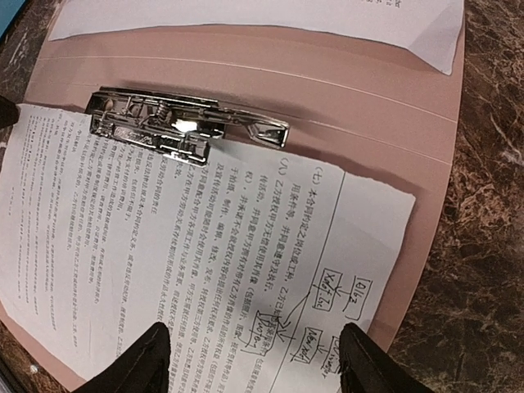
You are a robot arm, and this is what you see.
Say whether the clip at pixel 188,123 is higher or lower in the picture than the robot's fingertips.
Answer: higher
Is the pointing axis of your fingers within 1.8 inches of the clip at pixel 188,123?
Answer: no
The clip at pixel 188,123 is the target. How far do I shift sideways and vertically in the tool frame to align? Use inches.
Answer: left: 1.2 and up: 2.6
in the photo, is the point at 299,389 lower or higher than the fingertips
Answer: lower
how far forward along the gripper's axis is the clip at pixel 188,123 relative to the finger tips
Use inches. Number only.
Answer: 2.4
